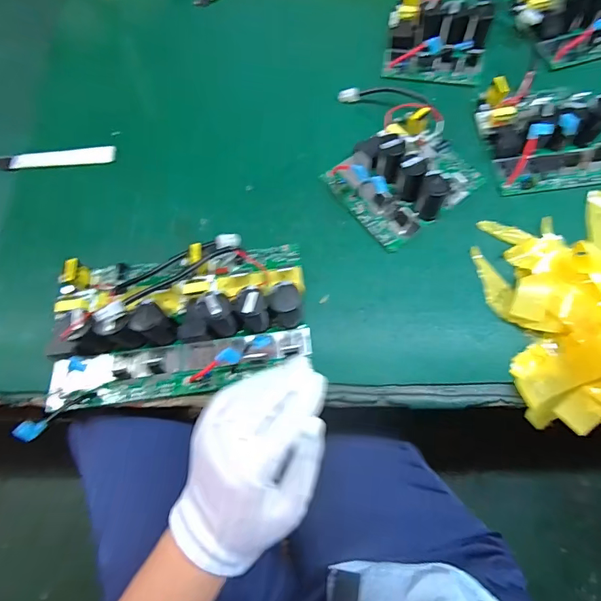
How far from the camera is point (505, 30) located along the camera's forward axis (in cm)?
51.8

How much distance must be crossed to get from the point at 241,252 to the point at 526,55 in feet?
1.47

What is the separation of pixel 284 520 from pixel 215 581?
0.08 metres

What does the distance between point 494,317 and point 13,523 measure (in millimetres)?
1322

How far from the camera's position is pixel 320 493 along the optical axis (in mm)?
555

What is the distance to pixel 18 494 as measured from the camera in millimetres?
1198

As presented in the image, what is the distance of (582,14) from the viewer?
0.49m

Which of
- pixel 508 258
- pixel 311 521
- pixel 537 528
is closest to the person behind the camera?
pixel 508 258

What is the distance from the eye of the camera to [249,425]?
308mm

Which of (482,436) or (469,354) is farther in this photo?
(482,436)

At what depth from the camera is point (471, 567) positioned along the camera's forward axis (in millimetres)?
460

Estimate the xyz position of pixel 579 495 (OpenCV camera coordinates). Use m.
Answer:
(0.657, 0.452, 1.008)

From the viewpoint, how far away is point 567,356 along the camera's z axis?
36.5cm

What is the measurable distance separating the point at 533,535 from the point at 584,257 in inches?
36.16

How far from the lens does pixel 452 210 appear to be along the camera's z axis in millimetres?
444

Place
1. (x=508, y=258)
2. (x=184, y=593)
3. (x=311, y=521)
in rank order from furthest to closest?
(x=311, y=521) > (x=508, y=258) > (x=184, y=593)

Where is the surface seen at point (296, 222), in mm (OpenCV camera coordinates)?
(-4, -88, 462)

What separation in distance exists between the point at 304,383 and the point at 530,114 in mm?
367

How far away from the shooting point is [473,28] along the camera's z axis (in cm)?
47.6

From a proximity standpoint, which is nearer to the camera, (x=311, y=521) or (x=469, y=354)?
(x=469, y=354)

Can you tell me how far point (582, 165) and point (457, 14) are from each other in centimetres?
23.1

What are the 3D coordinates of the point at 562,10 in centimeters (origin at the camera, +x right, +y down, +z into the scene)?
(32.6, -36.0, 48.0)

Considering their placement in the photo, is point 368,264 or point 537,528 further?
point 537,528
